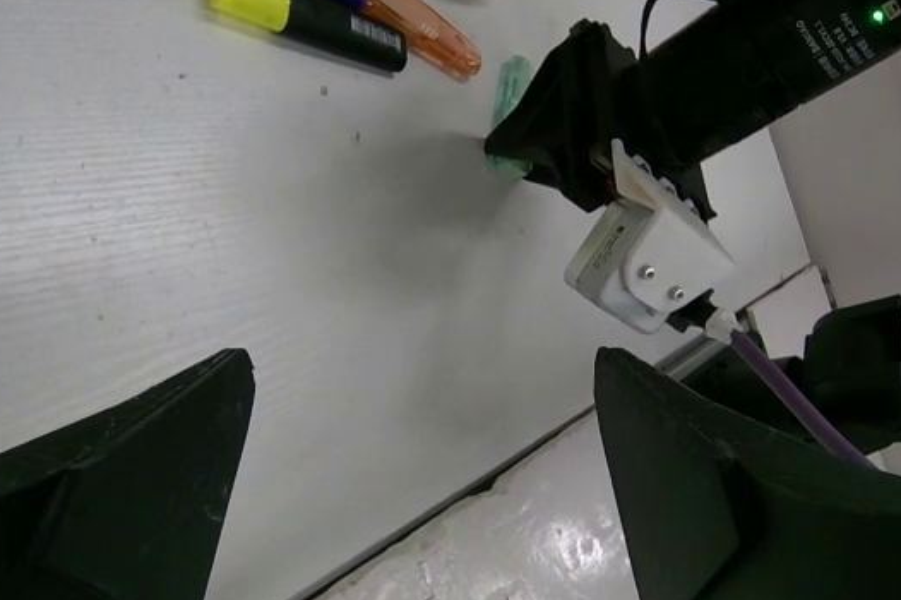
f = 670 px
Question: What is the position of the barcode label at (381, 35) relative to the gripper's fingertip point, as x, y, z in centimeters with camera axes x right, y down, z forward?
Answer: (-2.7, -14.6, 19.2)

